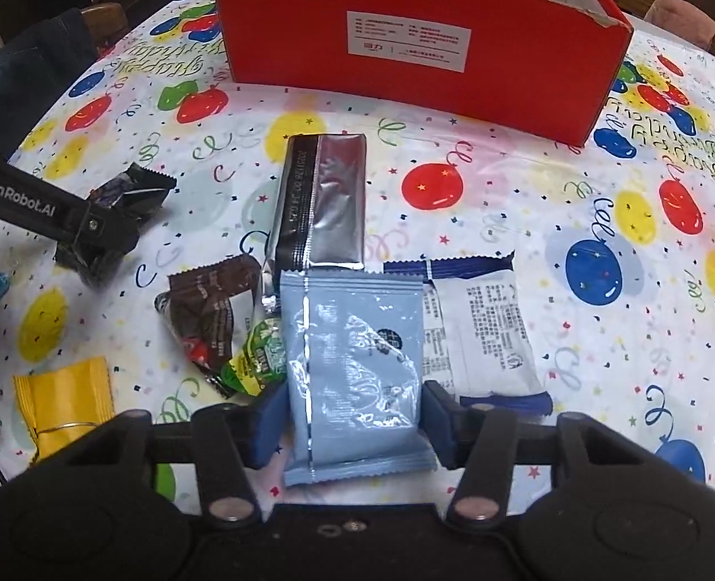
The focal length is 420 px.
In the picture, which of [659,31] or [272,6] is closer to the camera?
[272,6]

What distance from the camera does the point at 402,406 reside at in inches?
5.54

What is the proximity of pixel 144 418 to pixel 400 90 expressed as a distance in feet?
0.886

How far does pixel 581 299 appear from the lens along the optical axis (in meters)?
0.203

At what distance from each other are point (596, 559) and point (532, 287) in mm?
181

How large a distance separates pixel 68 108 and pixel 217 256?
28.2 centimetres

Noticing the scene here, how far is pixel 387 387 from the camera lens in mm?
142

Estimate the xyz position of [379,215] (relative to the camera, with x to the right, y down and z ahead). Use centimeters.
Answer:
(1.2, -4.2, 23.1)

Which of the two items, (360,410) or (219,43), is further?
(219,43)

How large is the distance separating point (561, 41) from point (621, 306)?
0.536 feet

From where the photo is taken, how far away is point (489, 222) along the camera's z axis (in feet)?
0.750

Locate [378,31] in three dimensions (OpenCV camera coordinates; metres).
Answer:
(0.014, -0.169, 0.235)

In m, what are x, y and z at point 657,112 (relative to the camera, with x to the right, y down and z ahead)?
(0.297, -0.177, 0.304)

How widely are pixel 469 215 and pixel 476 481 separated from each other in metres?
0.188

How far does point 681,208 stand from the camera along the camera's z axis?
23.9 cm

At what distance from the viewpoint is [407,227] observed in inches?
8.90

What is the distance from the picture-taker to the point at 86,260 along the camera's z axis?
0.192 m

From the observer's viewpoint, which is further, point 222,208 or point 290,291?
point 222,208

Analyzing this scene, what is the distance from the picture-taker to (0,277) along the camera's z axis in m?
0.205

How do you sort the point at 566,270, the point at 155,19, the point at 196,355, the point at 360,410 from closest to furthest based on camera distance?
the point at 360,410, the point at 196,355, the point at 566,270, the point at 155,19

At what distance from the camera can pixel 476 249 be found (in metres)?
0.218

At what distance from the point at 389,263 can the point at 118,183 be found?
0.533 ft

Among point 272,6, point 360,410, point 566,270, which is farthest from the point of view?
point 272,6
